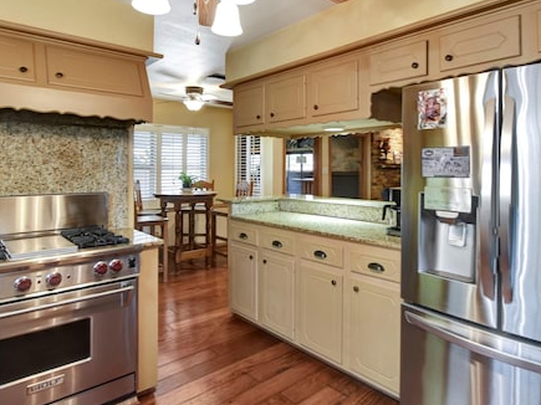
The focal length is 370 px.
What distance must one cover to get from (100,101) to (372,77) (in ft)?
5.50

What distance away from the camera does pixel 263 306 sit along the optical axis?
3061 millimetres

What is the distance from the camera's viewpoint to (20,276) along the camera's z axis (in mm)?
1830

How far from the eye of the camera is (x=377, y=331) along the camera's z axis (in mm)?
2176

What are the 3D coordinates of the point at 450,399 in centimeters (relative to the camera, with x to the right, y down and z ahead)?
(81, 88, 165)

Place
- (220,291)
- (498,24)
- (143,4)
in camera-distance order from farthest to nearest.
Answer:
1. (220,291)
2. (498,24)
3. (143,4)

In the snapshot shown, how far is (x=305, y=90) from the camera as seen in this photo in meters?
2.75

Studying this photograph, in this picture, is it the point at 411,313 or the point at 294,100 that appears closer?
the point at 411,313

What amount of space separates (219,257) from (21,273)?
12.9 feet

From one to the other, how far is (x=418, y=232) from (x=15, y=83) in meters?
2.25

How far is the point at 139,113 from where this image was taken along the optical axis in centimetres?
242

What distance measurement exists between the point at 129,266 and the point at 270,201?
172 cm

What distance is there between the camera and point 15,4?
213 cm

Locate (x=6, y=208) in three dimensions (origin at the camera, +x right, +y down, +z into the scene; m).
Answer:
(-1.56, 0.03, 2.29)

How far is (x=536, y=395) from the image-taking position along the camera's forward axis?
138 centimetres

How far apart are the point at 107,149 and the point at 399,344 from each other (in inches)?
90.5

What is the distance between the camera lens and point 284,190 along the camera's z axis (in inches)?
222

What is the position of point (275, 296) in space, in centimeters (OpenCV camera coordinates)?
(5, 73, 293)

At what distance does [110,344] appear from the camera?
2.15 metres

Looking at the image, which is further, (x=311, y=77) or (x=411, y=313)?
(x=311, y=77)

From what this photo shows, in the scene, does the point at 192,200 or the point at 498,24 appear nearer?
the point at 498,24

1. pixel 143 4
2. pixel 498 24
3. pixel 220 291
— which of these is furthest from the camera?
pixel 220 291

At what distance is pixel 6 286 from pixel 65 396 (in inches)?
26.7
